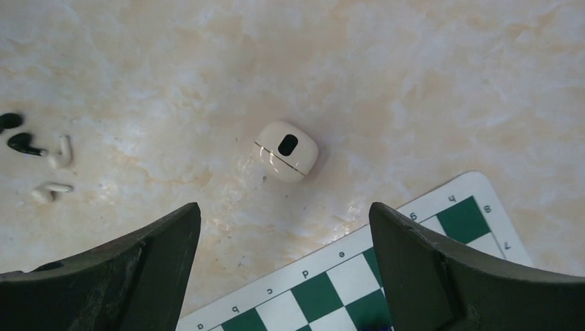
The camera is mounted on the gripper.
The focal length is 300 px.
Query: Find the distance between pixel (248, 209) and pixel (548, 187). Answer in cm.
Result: I'd say 27.2 centimetres.
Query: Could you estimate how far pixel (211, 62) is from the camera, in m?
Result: Approximately 0.275 metres.
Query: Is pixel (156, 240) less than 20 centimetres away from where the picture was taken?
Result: Yes
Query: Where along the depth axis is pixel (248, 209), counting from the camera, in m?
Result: That's 0.277 metres.
